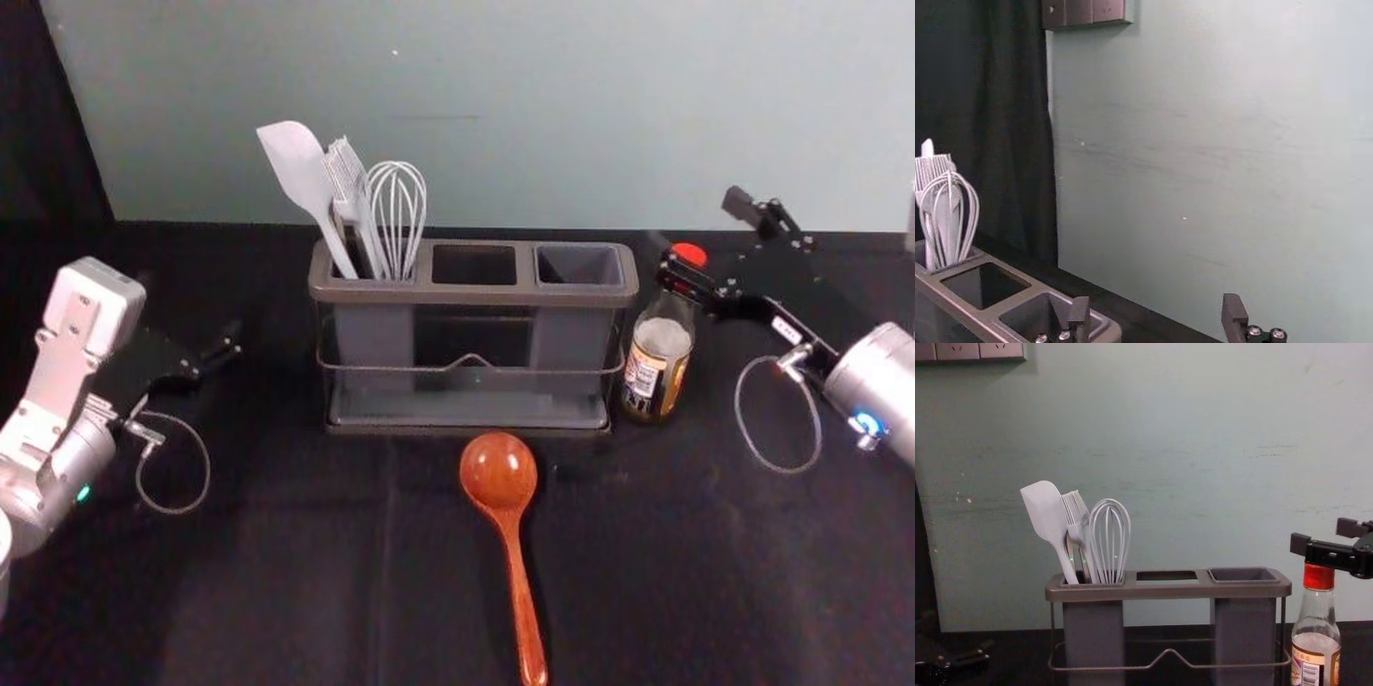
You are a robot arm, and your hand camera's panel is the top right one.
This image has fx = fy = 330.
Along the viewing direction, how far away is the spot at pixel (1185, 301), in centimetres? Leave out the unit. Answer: 79.6
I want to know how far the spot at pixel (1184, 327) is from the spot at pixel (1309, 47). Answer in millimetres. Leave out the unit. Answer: 500
